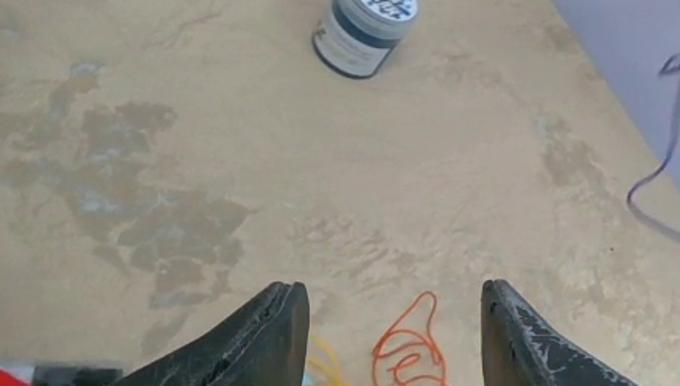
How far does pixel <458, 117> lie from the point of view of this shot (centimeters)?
Maybe 59.5 cm.
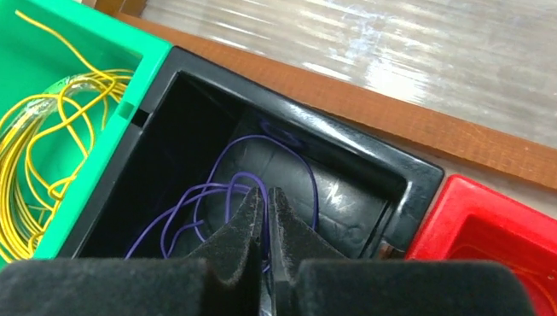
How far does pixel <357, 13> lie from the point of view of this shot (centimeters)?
Maybe 23.1 cm.
